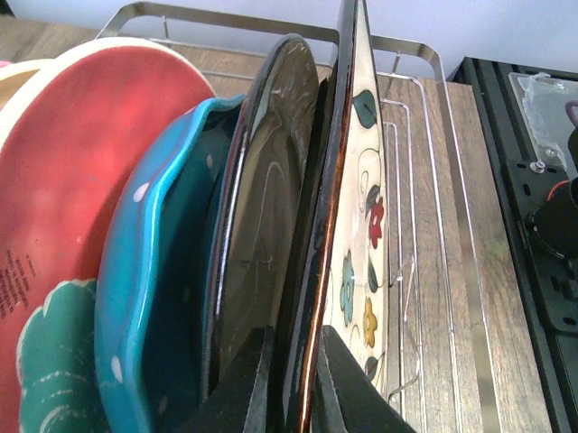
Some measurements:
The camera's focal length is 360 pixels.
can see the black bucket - False.
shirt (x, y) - Shirt not visible.
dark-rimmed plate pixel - (272,207)
